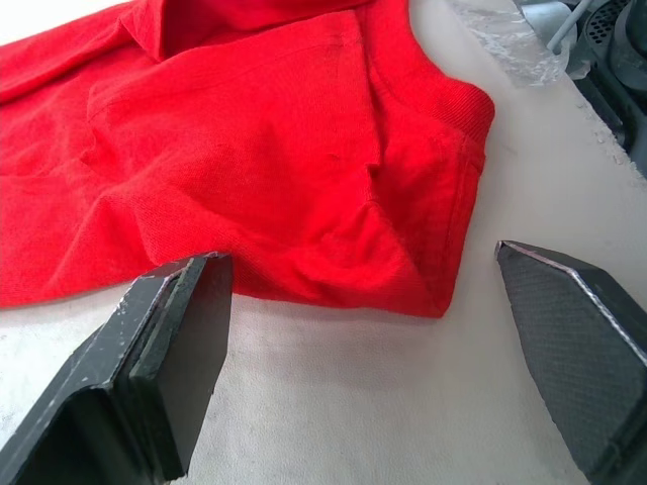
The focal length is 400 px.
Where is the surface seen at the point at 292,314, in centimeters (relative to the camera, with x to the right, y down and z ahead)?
(-0.9, 2.1, 11.1)

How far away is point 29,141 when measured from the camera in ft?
0.60

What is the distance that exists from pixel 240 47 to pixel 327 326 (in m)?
0.12

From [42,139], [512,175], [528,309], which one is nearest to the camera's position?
[528,309]

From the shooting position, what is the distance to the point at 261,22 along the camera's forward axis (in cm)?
16.9

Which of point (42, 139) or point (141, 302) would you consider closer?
point (141, 302)

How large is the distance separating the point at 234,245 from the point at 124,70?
5.47 inches

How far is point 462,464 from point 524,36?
5.16 inches

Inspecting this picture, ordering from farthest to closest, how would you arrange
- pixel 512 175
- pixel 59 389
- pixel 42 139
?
pixel 42 139
pixel 512 175
pixel 59 389

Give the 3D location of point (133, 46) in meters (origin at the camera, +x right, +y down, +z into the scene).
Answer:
(-0.093, -0.095, 0.192)

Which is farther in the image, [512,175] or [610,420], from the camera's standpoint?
[512,175]

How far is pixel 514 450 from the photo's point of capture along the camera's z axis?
0.08m

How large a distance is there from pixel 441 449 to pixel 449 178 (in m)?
0.07

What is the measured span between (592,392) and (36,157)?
0.21m

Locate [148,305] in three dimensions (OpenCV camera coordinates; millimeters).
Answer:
(-30, 11, 66)

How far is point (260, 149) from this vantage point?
4.88 inches

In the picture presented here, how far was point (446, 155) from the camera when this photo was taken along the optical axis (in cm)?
10.9

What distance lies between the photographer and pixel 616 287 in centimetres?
6.7

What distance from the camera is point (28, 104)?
20.4 cm

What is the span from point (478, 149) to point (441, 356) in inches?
2.30

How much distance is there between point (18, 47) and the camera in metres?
0.22

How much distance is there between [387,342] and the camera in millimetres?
101

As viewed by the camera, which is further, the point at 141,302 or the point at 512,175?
the point at 512,175
